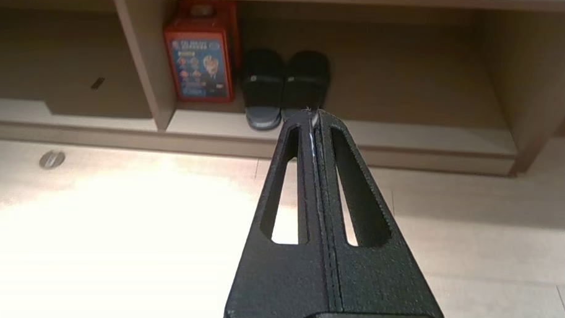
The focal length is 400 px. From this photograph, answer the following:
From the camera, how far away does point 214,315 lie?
71.0 centimetres

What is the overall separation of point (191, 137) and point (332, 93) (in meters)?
0.356

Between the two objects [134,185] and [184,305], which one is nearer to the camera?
[184,305]

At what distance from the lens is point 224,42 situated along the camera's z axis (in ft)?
2.771

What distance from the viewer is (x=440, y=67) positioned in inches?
41.00

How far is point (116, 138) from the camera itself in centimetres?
93.8

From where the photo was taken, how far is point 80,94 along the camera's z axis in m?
0.986

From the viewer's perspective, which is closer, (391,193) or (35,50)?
(391,193)

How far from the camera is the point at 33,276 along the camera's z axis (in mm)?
761

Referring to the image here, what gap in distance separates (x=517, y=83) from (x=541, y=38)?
117 mm

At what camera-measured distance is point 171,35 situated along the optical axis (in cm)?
83.8

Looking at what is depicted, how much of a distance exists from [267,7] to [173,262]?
0.781 m

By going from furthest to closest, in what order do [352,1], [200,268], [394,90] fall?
[394,90] → [200,268] → [352,1]

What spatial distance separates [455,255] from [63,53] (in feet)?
3.629

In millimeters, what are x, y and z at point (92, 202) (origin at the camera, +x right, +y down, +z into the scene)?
(-413, 94, 868)

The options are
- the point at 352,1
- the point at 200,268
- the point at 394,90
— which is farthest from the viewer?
the point at 394,90

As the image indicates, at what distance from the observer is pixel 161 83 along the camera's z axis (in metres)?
0.857

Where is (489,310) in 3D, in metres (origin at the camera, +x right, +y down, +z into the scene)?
(0.366, 0.266, 0.719)

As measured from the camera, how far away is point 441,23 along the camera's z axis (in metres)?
1.156

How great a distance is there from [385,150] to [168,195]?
48.5 cm

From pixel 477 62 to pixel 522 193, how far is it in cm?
37.5

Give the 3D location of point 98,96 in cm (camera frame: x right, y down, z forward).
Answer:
(-45.5, -15.5, 97.9)
